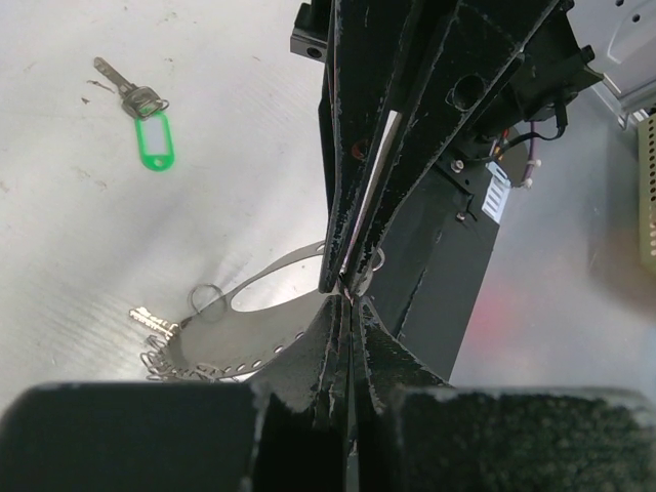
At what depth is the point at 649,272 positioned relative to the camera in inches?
23.70

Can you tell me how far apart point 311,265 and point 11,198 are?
19.7 cm

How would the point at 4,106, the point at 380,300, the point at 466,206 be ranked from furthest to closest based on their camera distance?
the point at 466,206 → the point at 380,300 → the point at 4,106

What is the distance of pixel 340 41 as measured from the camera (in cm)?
11.6

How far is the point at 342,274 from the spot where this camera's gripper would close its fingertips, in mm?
11

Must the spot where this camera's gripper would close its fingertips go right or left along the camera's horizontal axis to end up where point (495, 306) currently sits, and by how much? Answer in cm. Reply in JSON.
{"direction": "right", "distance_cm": 16.3}

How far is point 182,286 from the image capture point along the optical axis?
307 mm

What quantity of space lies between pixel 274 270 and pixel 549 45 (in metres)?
0.31

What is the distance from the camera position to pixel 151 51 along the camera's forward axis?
13.35 inches

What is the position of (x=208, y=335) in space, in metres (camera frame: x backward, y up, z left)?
(-0.298, -0.059, 0.078)

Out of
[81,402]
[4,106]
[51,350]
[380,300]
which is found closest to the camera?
[81,402]

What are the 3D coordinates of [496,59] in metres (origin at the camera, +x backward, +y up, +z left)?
(-0.109, 0.047, -0.043)

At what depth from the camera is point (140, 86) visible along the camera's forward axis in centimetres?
32.7

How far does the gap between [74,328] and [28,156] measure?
11.1cm

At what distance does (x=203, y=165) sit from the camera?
336 millimetres

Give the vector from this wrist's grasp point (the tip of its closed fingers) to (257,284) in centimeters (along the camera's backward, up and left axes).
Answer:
(-18.2, -0.8, 5.9)

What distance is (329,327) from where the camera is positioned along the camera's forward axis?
0.361 feet

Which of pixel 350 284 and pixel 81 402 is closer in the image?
pixel 81 402

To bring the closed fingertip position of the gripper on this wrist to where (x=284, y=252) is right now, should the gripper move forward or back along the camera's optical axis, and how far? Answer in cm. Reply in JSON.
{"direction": "forward", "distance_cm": 19.9}

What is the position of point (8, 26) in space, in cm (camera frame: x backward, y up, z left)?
(-29.9, 14.2, 20.5)

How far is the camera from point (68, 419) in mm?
33

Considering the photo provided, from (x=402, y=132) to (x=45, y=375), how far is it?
24.9 centimetres

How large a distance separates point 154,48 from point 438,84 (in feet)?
0.97

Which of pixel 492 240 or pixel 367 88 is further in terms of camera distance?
pixel 492 240

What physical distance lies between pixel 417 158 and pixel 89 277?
0.24 m

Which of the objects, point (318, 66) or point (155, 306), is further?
point (318, 66)

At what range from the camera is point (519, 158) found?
52.5 centimetres
